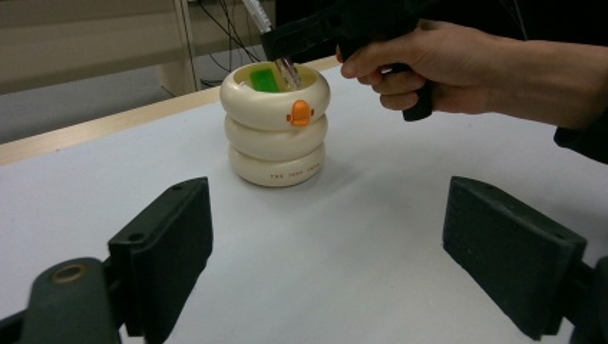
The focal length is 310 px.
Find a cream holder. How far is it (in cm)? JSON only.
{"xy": [276, 122], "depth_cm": 25.8}
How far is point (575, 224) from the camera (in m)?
0.284
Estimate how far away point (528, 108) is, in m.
0.231
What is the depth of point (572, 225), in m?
0.283
